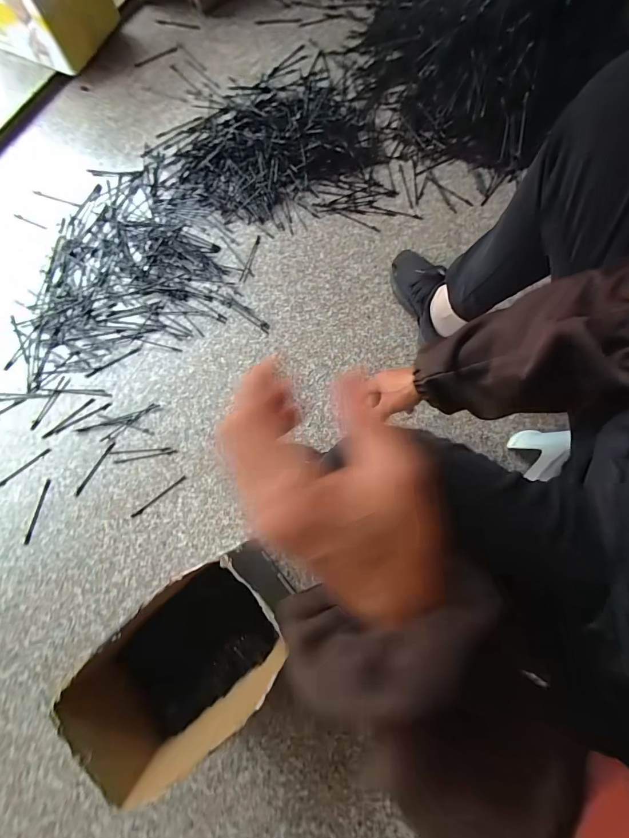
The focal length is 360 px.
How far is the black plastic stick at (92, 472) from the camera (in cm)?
67.3
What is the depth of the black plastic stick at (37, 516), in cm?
65.8
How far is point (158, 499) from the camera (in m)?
0.661
